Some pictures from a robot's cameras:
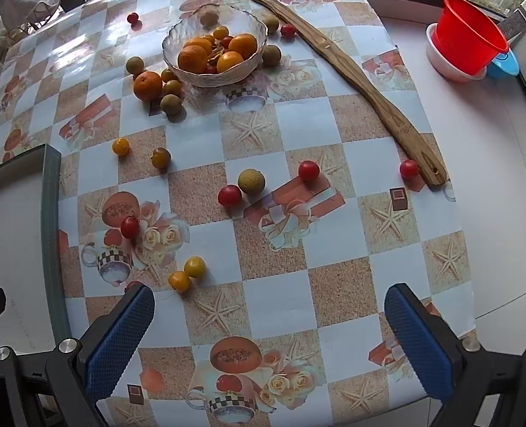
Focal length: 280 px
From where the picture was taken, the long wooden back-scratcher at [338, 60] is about 30 cm away.
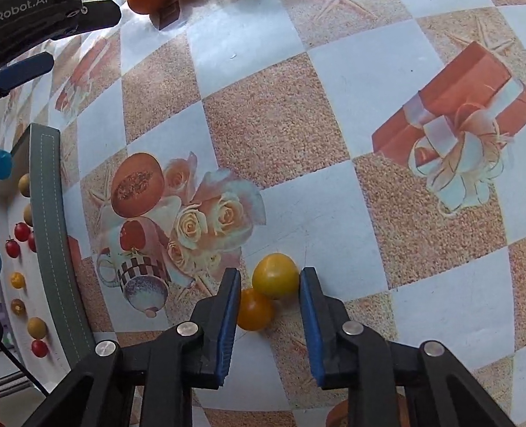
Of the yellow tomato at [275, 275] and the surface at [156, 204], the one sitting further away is the surface at [156, 204].
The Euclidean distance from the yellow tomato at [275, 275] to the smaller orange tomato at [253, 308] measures 2 cm.
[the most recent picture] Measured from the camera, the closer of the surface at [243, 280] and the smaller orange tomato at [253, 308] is the smaller orange tomato at [253, 308].
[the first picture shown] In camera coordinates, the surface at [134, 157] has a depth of 30 cm.
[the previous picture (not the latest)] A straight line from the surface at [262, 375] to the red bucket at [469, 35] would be 122 cm long.
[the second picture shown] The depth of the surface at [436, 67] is 10 cm.
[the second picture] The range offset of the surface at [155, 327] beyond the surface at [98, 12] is 6 cm.
